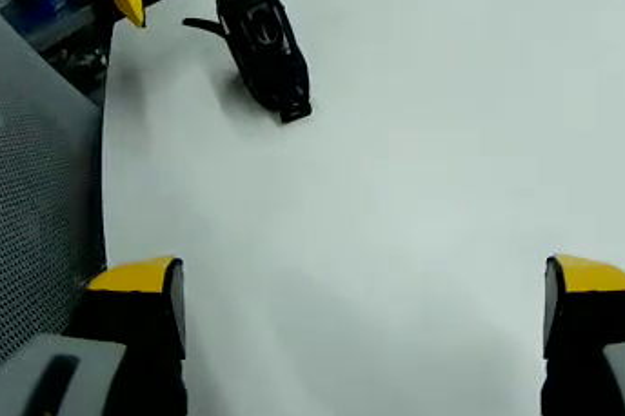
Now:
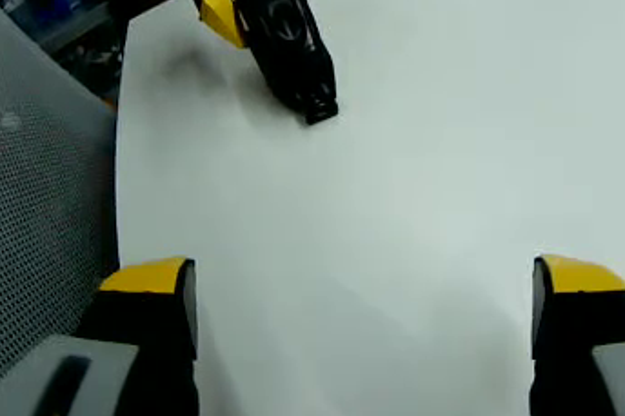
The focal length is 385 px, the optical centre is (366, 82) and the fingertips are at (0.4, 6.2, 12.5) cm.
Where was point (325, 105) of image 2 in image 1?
[299, 105]
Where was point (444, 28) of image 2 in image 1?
[416, 35]
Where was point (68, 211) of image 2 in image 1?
[56, 203]
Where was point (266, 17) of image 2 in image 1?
[245, 21]
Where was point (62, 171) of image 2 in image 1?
[50, 166]
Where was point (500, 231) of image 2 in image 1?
[476, 234]
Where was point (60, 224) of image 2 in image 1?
[50, 217]
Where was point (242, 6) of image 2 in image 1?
[224, 11]
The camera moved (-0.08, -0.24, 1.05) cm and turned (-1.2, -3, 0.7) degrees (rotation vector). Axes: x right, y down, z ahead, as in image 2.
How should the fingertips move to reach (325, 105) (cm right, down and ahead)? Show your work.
In image 1: (299, 105)
Lens distortion: small
With the camera's turn undone = (299, 105) rotated by (1.2, 3, -0.7) degrees = (320, 97)
Parallax in y = 97 - 105 = -8 px, too small to triangulate
Depth by eye: about 25.7 cm
Right of the camera = (x - centre x) * depth / focal length = (325 - 366) * 25.7 / 385 = -2.7 cm
Down from the camera = (y - centre y) * depth / focal length = (105 - 82) * 25.7 / 385 = 1.5 cm
Offset = (right, down, depth) - fingertips = (-2.7, 1.5, 25.7) - (0.4, 6.2, 12.5) = (-3.1, -4.7, 13.2) cm
Is that point where the fingertips would close? no
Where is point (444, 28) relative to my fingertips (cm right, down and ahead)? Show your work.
In image 1: (416, 35)
Lens distortion: small
With the camera's turn undone = (416, 35) rotated by (1.2, 3, -0.7) degrees = (436, 26)
Parallax in x = 436 - 444 = -8 px, too small to triangulate
Depth by eye: about 32.8 cm
Right of the camera: about 6.8 cm
Down from the camera: about -4.8 cm
Offset = (right, down, depth) - fingertips = (6.8, -4.8, 32.8) - (0.4, 6.2, 12.5) = (6.4, -11.0, 20.3) cm
Is that point where the fingertips would close? no
